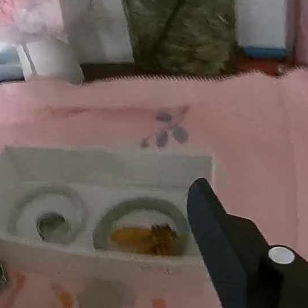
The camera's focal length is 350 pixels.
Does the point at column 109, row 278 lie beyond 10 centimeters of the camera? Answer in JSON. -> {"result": true}
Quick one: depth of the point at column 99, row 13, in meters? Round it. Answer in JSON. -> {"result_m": 0.42}
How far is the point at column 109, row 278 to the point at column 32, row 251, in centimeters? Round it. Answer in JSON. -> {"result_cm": 6}
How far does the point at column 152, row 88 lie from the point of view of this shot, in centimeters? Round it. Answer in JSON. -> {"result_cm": 33}
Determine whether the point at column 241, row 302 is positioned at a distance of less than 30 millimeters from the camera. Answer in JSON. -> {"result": false}
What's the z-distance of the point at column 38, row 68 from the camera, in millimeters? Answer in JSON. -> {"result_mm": 386}
